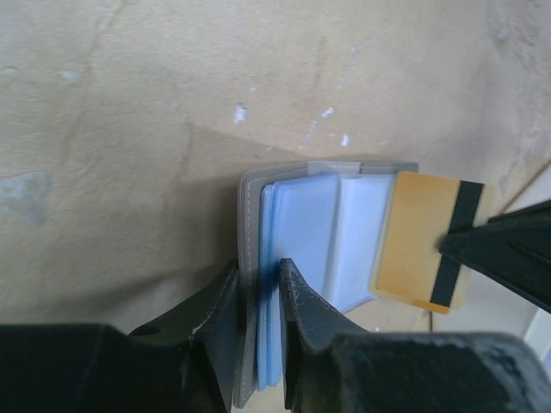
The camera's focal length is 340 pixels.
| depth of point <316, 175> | 16.9 centimetres. |
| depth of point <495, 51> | 27.6 centimetres. |
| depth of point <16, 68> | 9.8 centimetres. |
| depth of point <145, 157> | 12.7 centimetres. |
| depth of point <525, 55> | 31.4 centimetres. |
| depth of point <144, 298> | 14.1 centimetres. |
